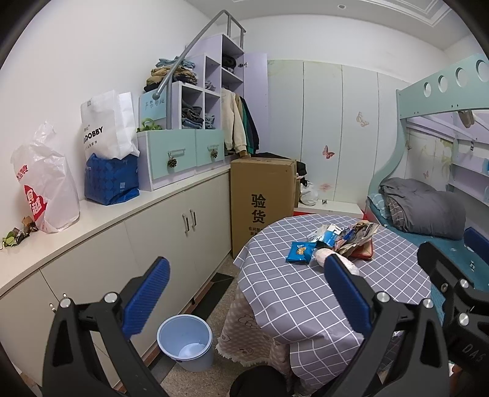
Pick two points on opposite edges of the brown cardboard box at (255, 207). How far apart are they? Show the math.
Real size ≈ 46.2 cm
Endpoints: (231, 207), (293, 207)
Size in the image = 293 − 231 = 62 px
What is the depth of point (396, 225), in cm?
108.2
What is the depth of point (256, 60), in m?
1.53
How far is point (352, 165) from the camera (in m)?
1.65
